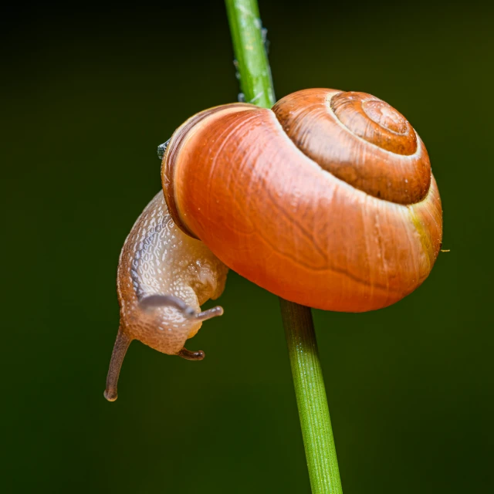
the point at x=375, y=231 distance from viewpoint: 68 mm
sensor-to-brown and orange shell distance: 67 mm
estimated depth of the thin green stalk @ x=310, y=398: 70 mm
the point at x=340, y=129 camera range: 69 mm
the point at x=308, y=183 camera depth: 67 mm
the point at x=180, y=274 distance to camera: 79 mm
